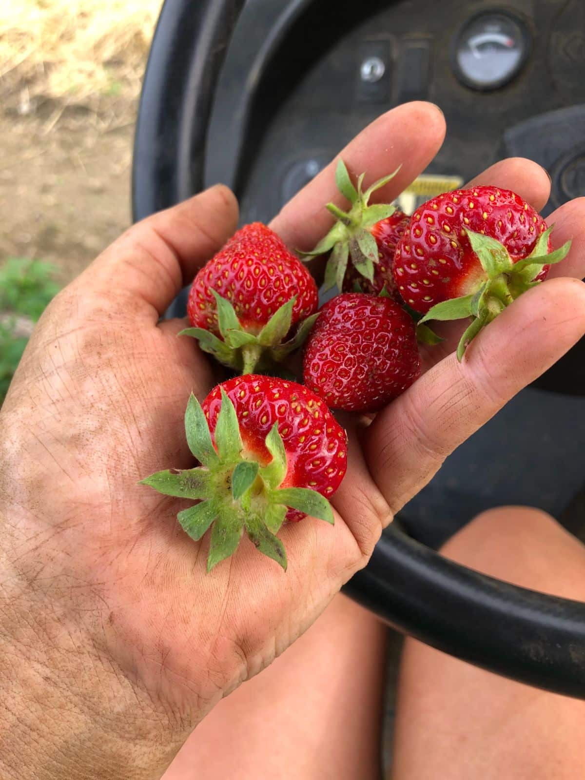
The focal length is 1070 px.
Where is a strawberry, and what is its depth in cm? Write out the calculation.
Pixel: (257, 463)
Edges: (193, 536), (316, 396)
Apparent size = sqrt((316 - 193)^2 + (536 - 396)^2) = 186 px
True size ≈ 4.4 cm
Distance = focal length * true size / apparent size = 1070 * 4.4 / 186 = 25.3 cm
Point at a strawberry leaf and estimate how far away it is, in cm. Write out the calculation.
Pixel: (180, 483)
Edges: (140, 481), (209, 484)
Apparent size = sqrt((209 - 140)^2 + (484 - 481)^2) = 69 px
True size ≈ 1.6 cm
Distance = focal length * true size / apparent size = 1070 * 1.6 / 69 = 24.8 cm
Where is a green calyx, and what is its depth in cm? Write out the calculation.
Pixel: (234, 487)
Edges: (185, 431), (285, 553)
Apparent size = sqrt((285 - 185)^2 + (553 - 431)^2) = 158 px
True size ≈ 3.6 cm
Distance = focal length * true size / apparent size = 1070 * 3.6 / 158 = 24.4 cm
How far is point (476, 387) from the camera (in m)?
0.258
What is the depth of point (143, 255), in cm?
31.0
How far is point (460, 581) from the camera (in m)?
0.275
